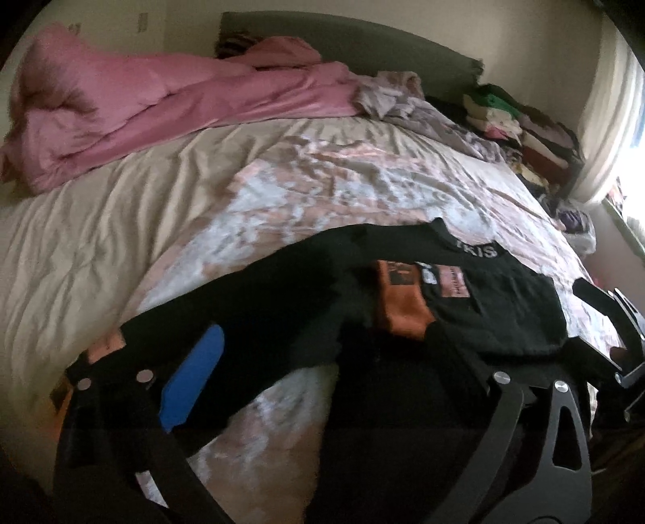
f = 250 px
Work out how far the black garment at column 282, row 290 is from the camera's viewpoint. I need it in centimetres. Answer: 22.2
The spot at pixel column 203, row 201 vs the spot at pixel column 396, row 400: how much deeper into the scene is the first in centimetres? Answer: 15.1
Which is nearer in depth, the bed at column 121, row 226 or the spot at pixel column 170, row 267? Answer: spot at pixel column 170, row 267
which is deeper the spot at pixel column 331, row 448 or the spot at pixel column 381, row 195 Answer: spot at pixel column 381, row 195
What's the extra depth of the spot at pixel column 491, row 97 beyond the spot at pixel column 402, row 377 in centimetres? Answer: 96.8
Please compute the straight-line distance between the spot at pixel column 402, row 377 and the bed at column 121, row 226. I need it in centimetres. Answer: 38.4
